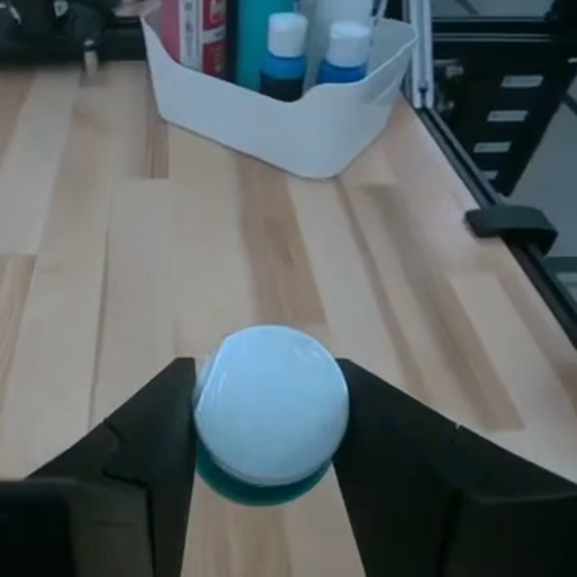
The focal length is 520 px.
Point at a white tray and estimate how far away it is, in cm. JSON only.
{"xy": [306, 135], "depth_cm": 37.6}
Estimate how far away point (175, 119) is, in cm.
45.1
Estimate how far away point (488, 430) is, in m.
0.262
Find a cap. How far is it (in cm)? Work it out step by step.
Location: (348, 48)
Edges: (329, 44), (371, 44)
Apparent size = 371 - 329 = 42 px
Actual size ≈ 2.8 cm
Depth = focal length · actual size / apparent size = 520 · 2.8 / 42 = 34.7 cm
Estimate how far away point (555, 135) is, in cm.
215.5
